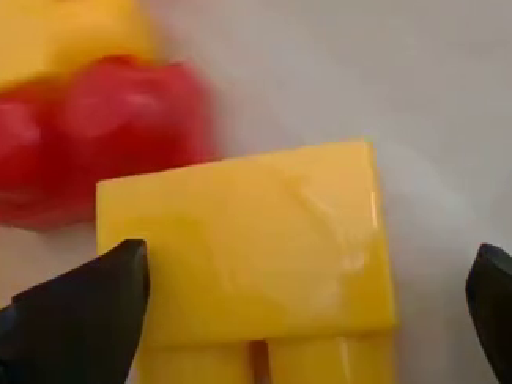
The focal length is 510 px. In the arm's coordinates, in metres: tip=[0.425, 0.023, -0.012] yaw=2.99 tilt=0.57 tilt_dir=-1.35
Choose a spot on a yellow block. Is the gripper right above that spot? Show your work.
Yellow block: pixel (249, 263)
Where the gripper would land: (313, 261)
Offset right in the image ~ -0.011 m
Offset up in the image ~ 0.000 m
Image right, in the arm's axes = (cos(yaw), sin(yaw)) = (cos(2.99), sin(2.99)) = (-0.989, 0.151)
Image up, in the arm's axes = (-sin(yaw), cos(yaw)) = (-0.151, -0.989)
Move = offset right * image right + offset up * image up = -0.011 * (-0.989, 0.151) + 0.000 * (-0.151, -0.989) = (0.011, -0.002) m
Goal = tip + move = (0.425, 0.023) + (0.011, -0.002) = (0.436, 0.021) m
Distance to move = sqrt(0.011**2 + (-0.002)**2) = 0.011 m
Lined up (within 0.02 m)? 0.011 < 0.02, so yes
